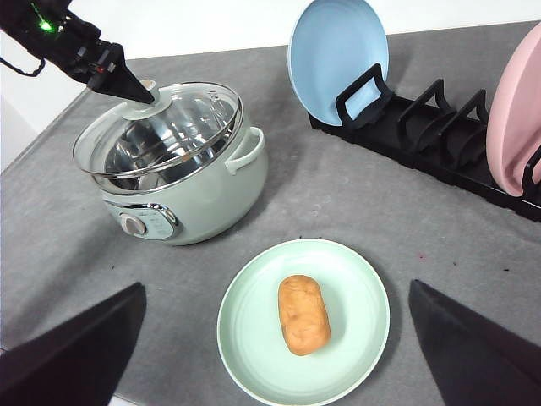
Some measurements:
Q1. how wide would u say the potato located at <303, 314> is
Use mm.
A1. 51

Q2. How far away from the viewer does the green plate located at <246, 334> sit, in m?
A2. 0.458

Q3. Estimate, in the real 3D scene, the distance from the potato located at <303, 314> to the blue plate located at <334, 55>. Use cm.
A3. 42.2

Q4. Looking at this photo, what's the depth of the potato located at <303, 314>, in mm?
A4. 405

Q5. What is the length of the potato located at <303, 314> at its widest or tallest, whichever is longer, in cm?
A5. 8.7

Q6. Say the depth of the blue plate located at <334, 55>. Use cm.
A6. 62.2

